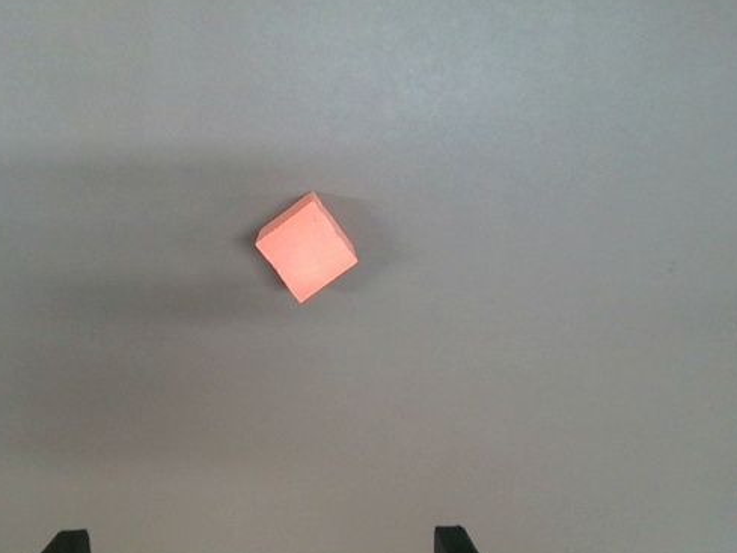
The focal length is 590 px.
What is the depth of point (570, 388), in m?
0.570
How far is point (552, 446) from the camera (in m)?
0.592
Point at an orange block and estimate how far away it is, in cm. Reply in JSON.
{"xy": [303, 243], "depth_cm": 47.8}
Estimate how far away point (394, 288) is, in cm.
54.3
